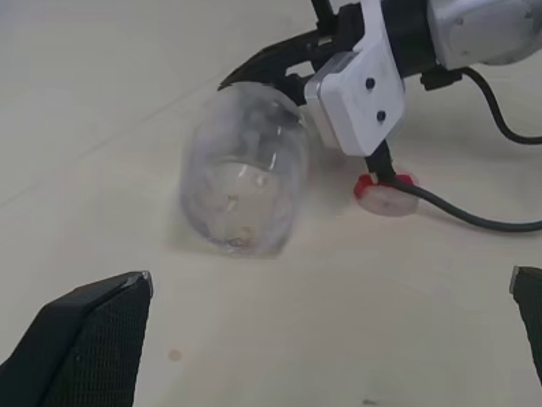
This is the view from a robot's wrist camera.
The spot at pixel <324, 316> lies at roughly 25.6 centimeters from the camera.
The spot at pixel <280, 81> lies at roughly 31.0 centimeters from the camera.
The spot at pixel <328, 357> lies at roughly 23.7 centimeters from the camera.
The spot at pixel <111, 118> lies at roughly 38.9 centimeters from the camera.
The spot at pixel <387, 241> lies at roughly 30.0 centimeters from the camera.
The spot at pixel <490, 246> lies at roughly 30.0 centimeters from the camera.
